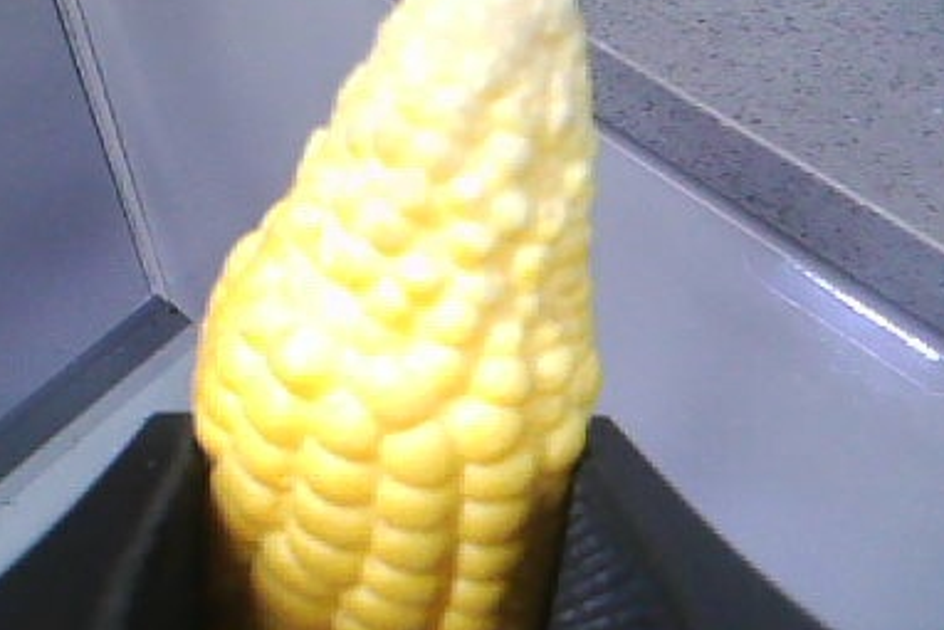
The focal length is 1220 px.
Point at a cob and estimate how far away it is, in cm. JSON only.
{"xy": [399, 374], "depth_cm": 9.8}
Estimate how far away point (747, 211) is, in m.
0.53
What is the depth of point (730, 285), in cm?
57.1
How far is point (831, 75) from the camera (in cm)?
50.9
